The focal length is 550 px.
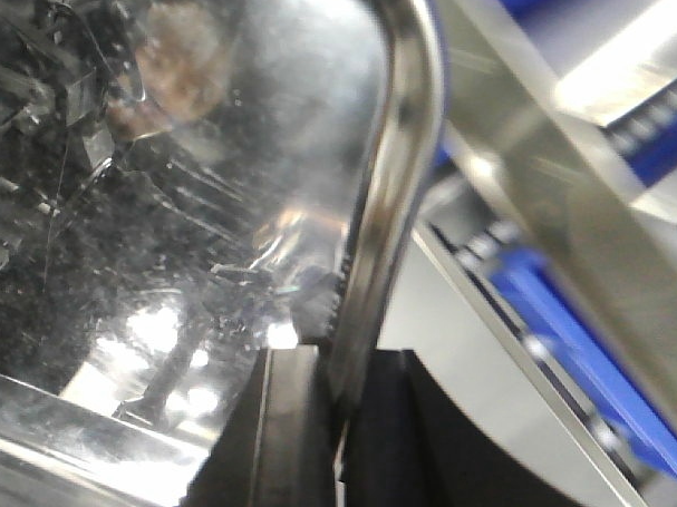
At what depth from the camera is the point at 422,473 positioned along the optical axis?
0.081 meters

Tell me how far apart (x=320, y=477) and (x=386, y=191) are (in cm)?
5.9

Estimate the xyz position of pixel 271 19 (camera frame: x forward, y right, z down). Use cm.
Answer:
(13.2, -1.6, -5.7)

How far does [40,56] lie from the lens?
6.20 inches

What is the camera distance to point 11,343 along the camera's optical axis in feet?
0.628

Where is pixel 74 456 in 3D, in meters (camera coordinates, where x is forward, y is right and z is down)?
(0.207, -0.098, 0.075)

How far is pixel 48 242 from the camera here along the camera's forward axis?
0.569ft

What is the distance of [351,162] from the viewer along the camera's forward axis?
140 millimetres

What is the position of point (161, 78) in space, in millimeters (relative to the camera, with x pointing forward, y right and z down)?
(150, -48, -48)

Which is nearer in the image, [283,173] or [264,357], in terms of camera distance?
[264,357]

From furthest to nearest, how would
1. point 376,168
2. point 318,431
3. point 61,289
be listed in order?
1. point 61,289
2. point 376,168
3. point 318,431

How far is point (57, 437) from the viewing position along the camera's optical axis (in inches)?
7.99

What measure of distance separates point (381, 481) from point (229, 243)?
99 mm

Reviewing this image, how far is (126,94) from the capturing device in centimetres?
15.6

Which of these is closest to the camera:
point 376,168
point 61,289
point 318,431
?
point 318,431

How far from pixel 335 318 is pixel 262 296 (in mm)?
61

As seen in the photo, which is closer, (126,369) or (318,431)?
(318,431)

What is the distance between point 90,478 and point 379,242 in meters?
0.171

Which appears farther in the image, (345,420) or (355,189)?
(355,189)

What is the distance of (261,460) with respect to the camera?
0.078m

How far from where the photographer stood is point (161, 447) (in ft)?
0.685

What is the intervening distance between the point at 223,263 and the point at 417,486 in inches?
4.08

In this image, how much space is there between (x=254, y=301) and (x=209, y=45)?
7.5cm
